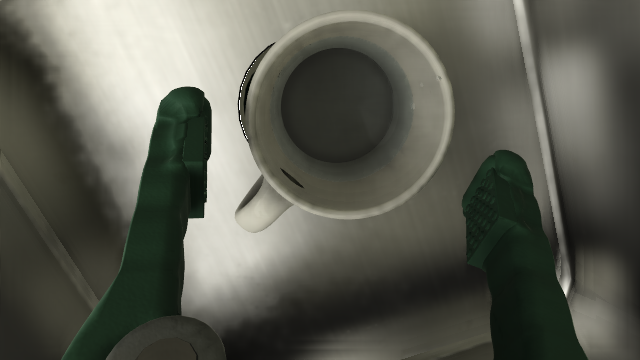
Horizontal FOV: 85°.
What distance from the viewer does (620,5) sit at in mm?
155

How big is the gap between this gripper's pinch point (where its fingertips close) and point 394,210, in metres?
0.124

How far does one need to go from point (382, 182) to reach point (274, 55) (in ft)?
0.247

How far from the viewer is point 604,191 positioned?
0.671 feet

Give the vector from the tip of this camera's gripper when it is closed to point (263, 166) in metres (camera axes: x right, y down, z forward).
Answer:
(-0.032, 0.006, 0.002)

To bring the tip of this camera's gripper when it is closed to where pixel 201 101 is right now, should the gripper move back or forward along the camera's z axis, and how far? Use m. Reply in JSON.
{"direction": "back", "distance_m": 0.020}

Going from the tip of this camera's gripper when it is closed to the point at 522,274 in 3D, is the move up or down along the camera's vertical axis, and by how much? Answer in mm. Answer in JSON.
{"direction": "down", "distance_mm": 35}

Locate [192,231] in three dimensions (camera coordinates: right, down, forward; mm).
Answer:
(-90, 36, 247)

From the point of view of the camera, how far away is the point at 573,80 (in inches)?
7.72

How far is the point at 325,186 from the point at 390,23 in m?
0.078

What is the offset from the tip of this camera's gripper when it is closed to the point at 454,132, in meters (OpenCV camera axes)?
(0.079, -0.020, 0.097)

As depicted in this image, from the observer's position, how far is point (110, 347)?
56 mm

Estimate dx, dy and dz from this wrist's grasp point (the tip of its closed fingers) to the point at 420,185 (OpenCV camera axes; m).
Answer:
(0.030, 0.013, 0.005)

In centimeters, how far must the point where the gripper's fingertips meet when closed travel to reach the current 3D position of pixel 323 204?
2.6

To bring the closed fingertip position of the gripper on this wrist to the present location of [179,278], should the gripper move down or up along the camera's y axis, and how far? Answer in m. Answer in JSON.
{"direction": "down", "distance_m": 0.032}

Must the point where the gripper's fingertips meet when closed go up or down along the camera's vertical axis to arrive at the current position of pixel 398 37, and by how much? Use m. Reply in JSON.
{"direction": "up", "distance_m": 0.042}

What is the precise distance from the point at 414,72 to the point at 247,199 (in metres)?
0.104

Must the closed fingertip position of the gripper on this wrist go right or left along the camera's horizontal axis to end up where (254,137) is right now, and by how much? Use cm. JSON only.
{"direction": "left", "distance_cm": 3.5}

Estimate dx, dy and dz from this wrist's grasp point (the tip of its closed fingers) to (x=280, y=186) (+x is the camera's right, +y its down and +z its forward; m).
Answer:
(-0.026, 0.014, 0.004)

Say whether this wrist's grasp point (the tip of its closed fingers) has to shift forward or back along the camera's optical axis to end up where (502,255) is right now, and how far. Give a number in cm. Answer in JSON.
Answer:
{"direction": "back", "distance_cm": 3.4}
